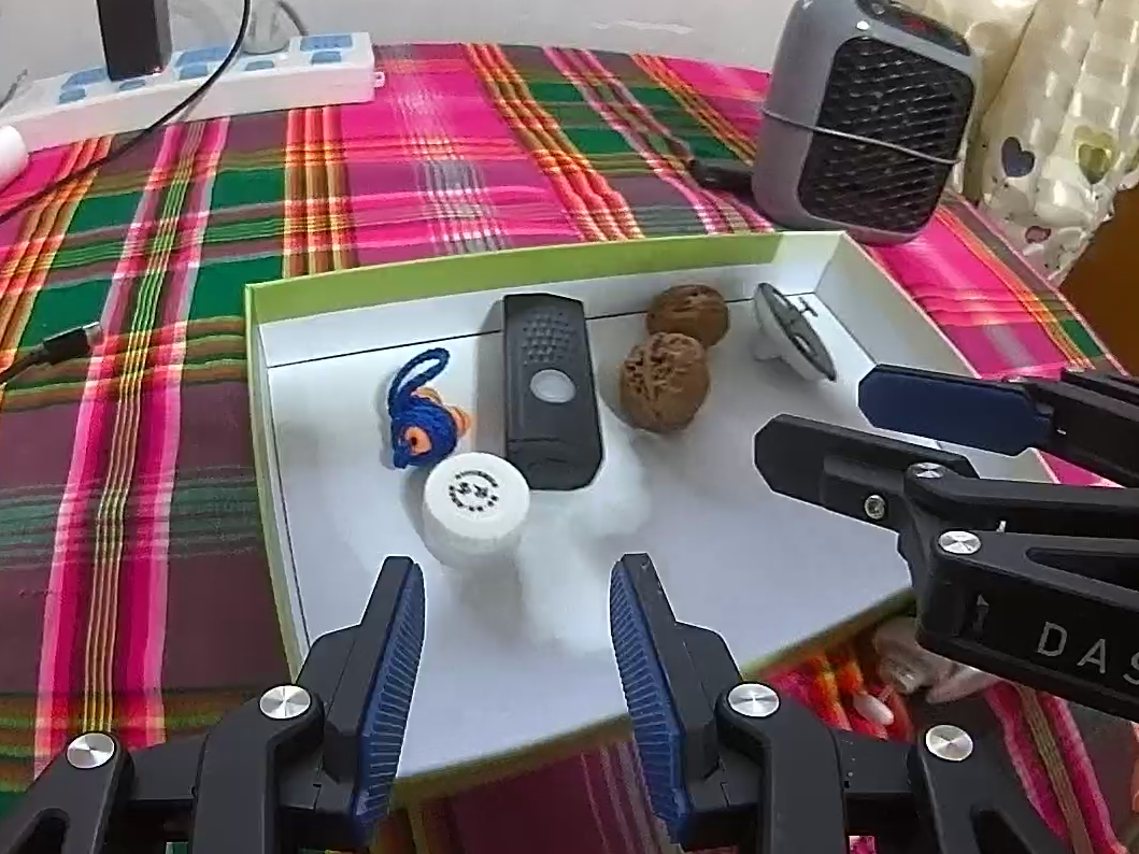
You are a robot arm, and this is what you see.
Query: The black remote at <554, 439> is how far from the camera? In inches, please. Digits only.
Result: 7.0
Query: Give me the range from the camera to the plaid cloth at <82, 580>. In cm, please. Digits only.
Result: 15.3
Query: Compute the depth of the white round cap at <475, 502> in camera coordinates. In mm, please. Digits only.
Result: 165
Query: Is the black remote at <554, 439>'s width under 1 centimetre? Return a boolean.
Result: false
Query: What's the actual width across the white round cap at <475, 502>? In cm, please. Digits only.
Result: 2.7
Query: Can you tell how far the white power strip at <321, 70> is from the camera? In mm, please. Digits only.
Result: 342
